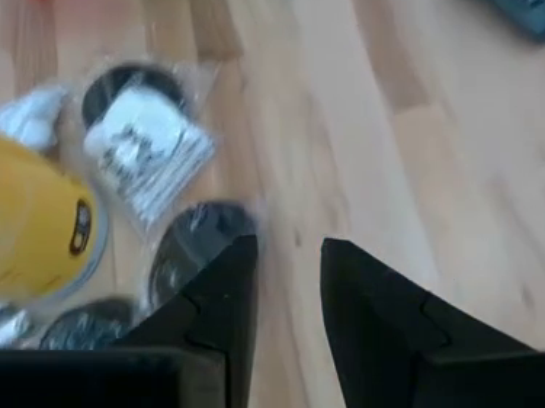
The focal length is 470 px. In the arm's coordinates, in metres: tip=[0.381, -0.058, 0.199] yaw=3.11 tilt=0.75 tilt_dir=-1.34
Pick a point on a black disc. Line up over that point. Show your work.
Black disc: pixel (106, 87)
Going straight down, the gripper lands at: (341, 315)
Gap right in the picture: about -0.178 m
Gap up in the picture: about 0.184 m
Picture right, in the arm's axes = (cos(yaw), sin(yaw)) = (cos(3.11), sin(3.11)) = (-1.000, 0.032)
Picture up, in the arm's axes = (-sin(yaw), cos(yaw)) = (-0.032, -1.000)
Move = gap right * picture right + gap up * picture up = -0.178 * (-1.000, 0.032) + 0.184 * (-0.032, -1.000) = (0.172, -0.190) m
New position = tip + move = (0.381, -0.058) + (0.172, -0.190) = (0.553, -0.248) m
Distance to move = sqrt(0.172^2 + (-0.190)^2) = 0.256 m
Lined up before the move (within 0.02 m)? 0.256 >= 0.02, so no
